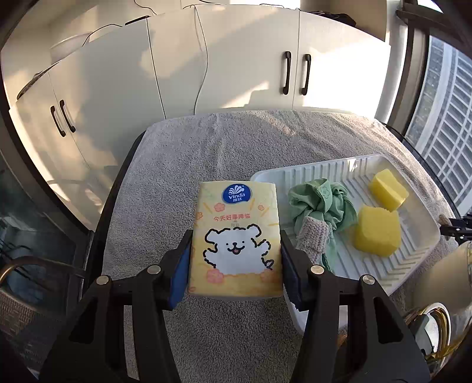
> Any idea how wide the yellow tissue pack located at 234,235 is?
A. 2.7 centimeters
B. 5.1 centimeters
B
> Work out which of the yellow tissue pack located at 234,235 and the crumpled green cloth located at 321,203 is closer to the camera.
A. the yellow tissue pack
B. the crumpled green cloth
A
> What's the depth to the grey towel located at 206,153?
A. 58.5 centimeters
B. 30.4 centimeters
B
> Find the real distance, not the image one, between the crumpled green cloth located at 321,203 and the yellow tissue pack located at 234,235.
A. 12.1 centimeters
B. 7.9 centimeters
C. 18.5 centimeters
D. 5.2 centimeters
A
